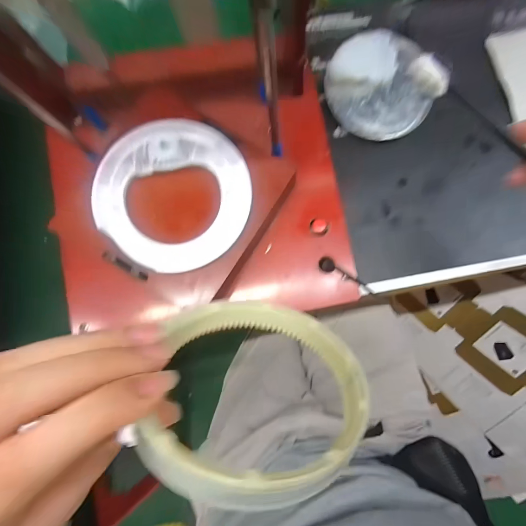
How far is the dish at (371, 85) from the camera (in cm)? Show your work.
Edges: (378, 29), (378, 142)
Real span ≈ 13.8 cm
Apparent span = 142 - 29 = 113 px
Focal length ≈ 280 px
Distance from the camera = focal length * real span / apparent span = 280 * 13.8 / 113 = 34.2 cm
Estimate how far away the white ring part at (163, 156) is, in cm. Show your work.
Edges: (90, 196), (252, 196)
Real span ≈ 14.4 cm
Apparent span = 252 - 90 = 162 px
Distance from the camera = focal length * real span / apparent span = 280 * 14.4 / 162 = 24.9 cm
